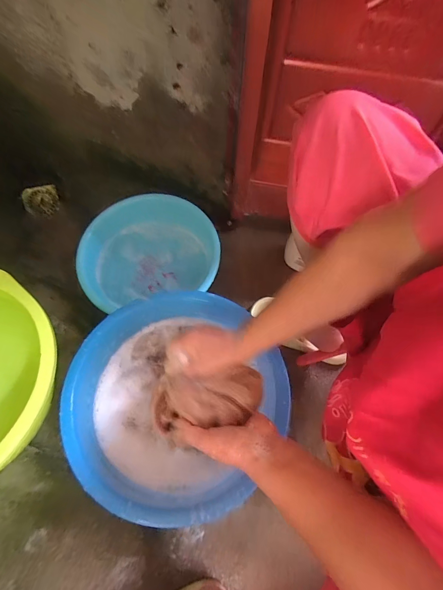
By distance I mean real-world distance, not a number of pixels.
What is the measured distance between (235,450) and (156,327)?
1.249 ft

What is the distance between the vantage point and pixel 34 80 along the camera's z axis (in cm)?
72.6

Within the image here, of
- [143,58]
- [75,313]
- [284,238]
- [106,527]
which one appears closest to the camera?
[106,527]

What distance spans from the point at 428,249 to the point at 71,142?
934 mm

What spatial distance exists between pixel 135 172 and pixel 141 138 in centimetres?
12.0

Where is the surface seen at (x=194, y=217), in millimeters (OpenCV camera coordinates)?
(-73, -207, 809)

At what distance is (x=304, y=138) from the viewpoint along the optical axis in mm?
368

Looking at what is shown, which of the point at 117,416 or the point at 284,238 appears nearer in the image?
the point at 117,416

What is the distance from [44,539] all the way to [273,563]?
40.5 cm

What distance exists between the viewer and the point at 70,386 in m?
0.54

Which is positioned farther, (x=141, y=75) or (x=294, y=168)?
(x=141, y=75)

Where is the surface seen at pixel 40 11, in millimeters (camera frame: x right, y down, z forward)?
(-350, -547, 589)

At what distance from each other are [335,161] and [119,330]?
49.7 centimetres

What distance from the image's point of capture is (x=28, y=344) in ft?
2.34

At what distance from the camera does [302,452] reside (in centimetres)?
32.1

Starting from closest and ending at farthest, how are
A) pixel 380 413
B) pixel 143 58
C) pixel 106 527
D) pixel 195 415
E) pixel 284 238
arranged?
pixel 380 413, pixel 195 415, pixel 106 527, pixel 143 58, pixel 284 238

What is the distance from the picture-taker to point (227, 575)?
548 mm

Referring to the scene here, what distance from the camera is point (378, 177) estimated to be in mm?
336

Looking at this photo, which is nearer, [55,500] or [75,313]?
[55,500]

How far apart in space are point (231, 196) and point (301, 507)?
74.4 centimetres

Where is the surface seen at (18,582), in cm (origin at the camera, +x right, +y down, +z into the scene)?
(-32.6, 46.2, 48.9)

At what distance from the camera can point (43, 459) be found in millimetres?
602

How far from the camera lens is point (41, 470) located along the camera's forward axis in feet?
1.94
